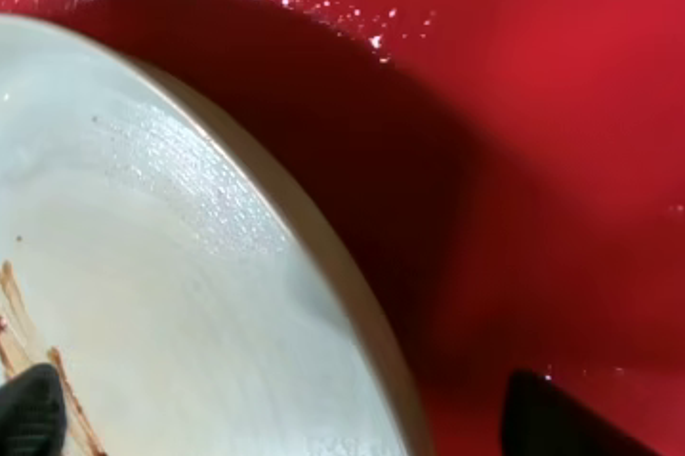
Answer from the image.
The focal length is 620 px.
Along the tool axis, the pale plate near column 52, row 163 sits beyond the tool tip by 2.4 in.
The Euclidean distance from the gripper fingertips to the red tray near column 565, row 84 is 2.4 in.
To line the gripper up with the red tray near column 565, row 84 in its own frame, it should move 1.6 in to the right and 1.8 in up.
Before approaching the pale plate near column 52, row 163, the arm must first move 2.1 in to the left and 0.5 in up.
